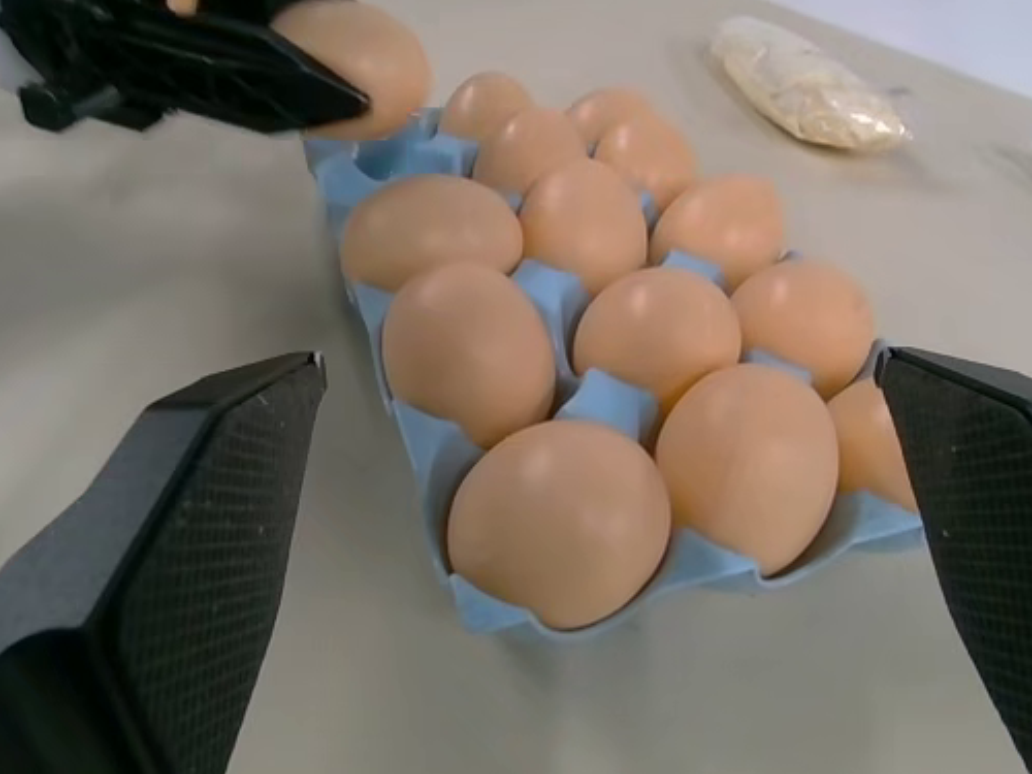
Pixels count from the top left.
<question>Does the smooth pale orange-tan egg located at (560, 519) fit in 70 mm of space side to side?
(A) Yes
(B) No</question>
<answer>A</answer>
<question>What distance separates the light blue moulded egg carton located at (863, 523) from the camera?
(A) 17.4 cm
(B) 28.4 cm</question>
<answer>A</answer>
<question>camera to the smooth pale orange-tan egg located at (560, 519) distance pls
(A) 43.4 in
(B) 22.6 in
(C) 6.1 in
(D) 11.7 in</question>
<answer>C</answer>
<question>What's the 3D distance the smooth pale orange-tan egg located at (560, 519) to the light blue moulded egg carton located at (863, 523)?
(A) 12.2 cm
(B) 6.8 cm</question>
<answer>B</answer>
